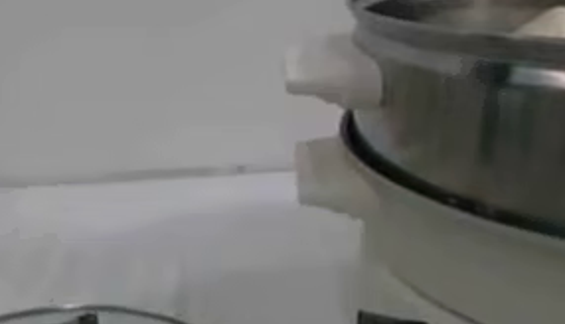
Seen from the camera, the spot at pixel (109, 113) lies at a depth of 0.671 m.
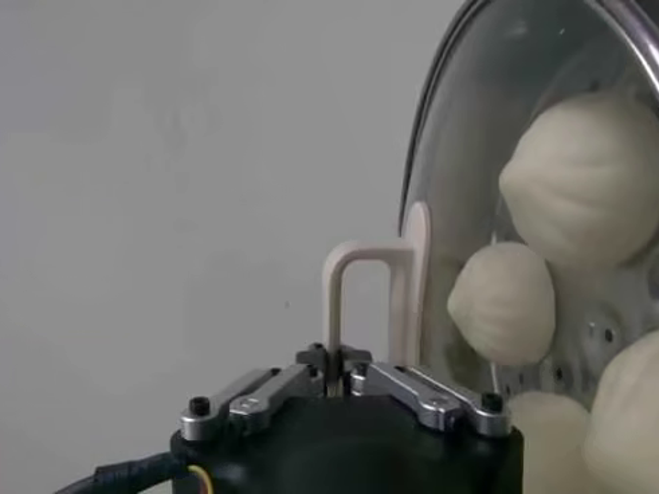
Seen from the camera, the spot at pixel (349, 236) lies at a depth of 0.536 m.
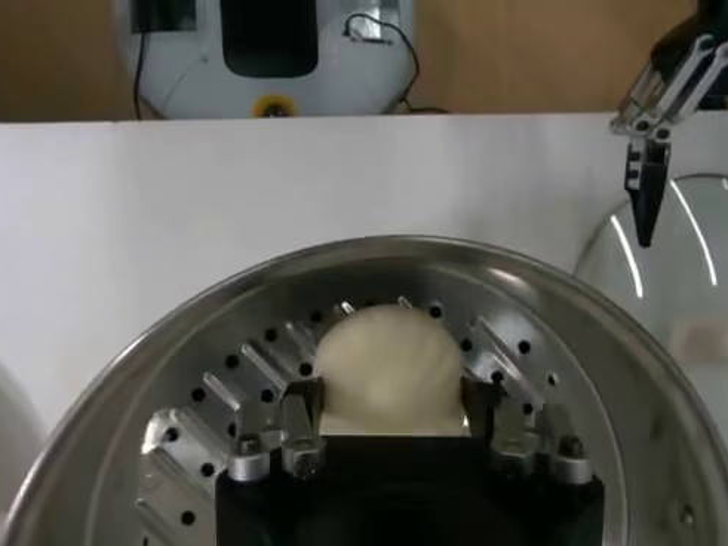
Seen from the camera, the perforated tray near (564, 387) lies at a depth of 0.262 m.
